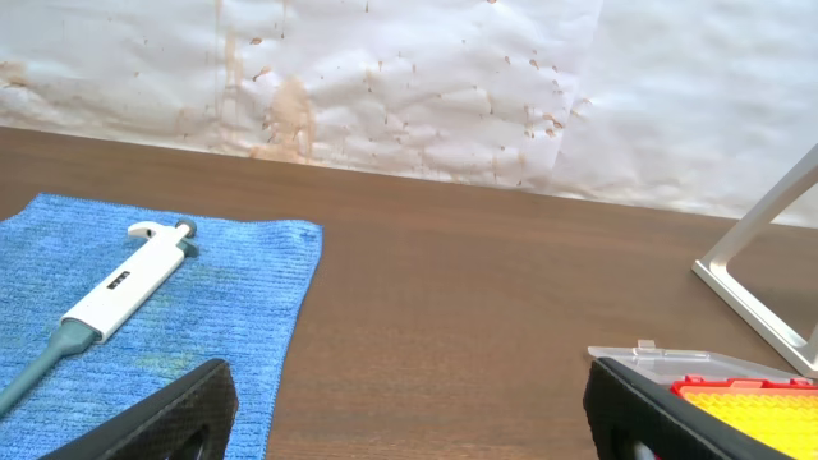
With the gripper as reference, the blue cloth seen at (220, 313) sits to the left.
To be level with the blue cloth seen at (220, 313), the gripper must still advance 18 cm.
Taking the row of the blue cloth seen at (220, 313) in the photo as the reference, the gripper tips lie below it.
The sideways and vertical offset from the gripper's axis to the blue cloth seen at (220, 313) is 15 cm left and 13 cm down.
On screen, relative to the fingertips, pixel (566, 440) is lower.
